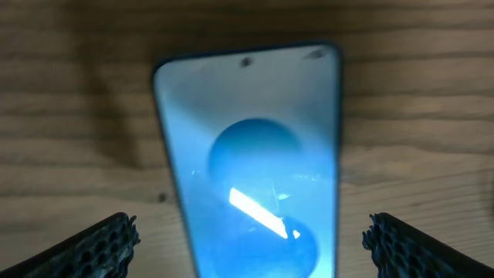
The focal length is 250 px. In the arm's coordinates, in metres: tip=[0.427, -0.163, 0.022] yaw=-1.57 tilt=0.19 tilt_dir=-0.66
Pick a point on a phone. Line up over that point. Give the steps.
Phone: at (248, 101)
Where the gripper would land: (241, 198)
Gap right in the image ≈ 0.003 m
Gap up in the image ≈ 0.045 m
Image right, in the arm's axes = (cos(yaw), sin(yaw)) = (cos(-1.57), sin(-1.57)) = (0.001, -1.000)
Image up, in the arm's axes = (-sin(yaw), cos(yaw)) = (1.000, 0.001)
Move = gap right * image right + gap up * image up = 0.003 * (0.001, -1.000) + 0.045 * (1.000, 0.001) = (0.045, -0.003) m
Target = tip + move = (0.427, -0.163) + (0.045, -0.003) = (0.472, -0.166) m
Length of the move = sqrt(0.045^2 + (-0.003)^2) = 0.045 m
Lined up before moving (within 0.02 m)? 0.045 >= 0.02, so no
